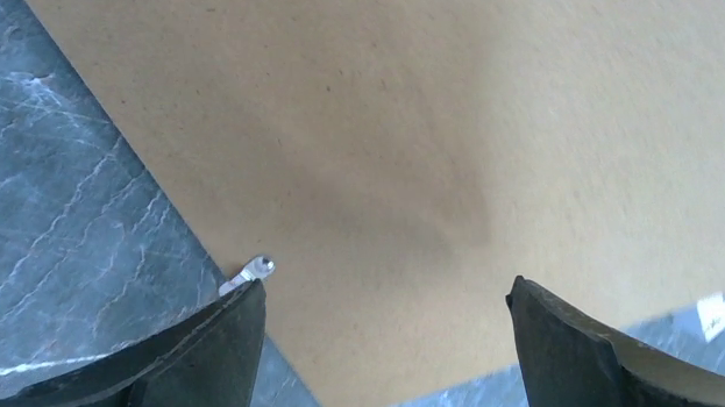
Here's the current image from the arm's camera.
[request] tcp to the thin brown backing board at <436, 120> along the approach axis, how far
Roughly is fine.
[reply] Approx. 6 centimeters.
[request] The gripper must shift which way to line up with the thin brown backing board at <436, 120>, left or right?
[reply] Right.
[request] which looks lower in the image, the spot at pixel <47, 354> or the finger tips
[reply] The spot at pixel <47, 354>.
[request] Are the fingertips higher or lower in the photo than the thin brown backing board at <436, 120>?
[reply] Lower.
